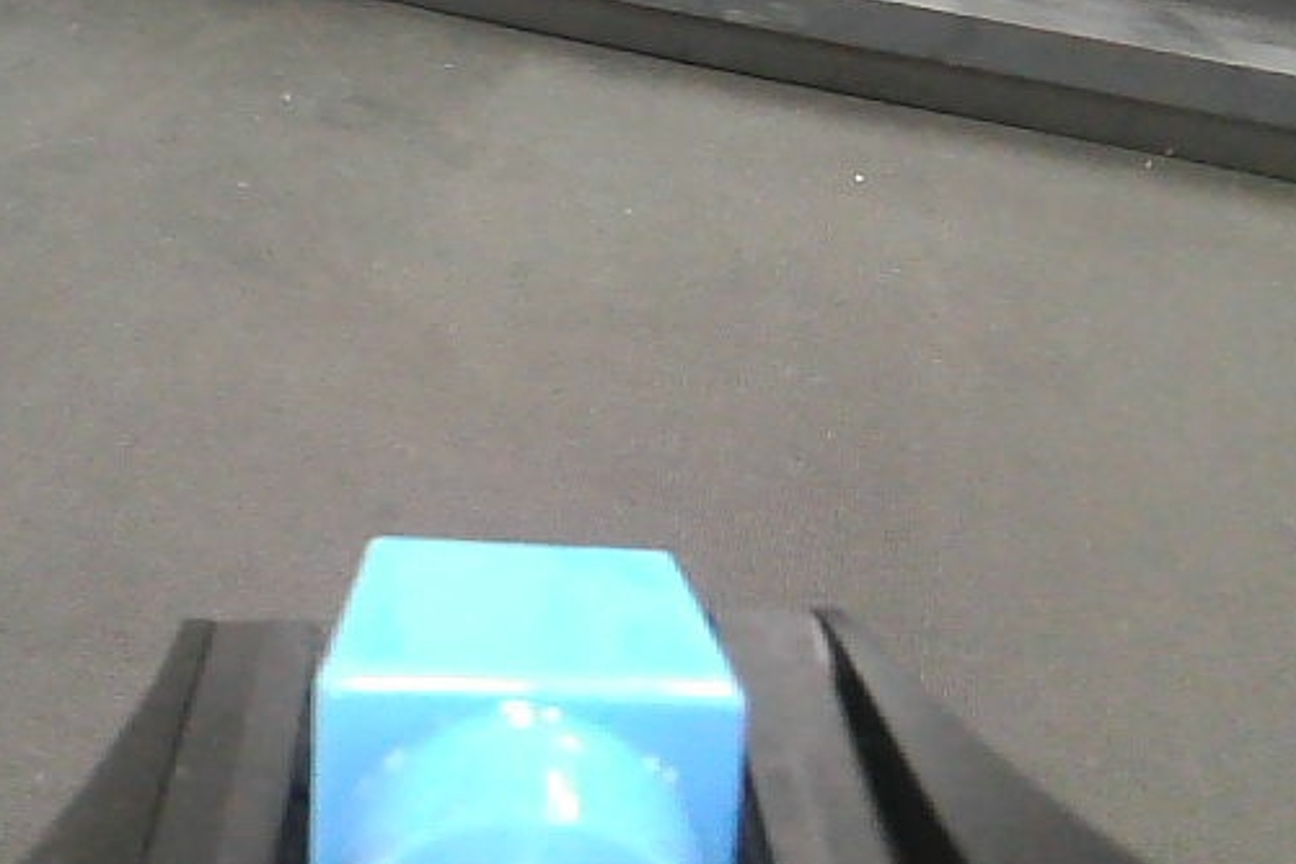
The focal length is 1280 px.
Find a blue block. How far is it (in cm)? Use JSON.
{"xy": [526, 741], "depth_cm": 8.9}
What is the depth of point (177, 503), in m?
0.61
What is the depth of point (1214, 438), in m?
0.70
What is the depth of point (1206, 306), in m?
0.80
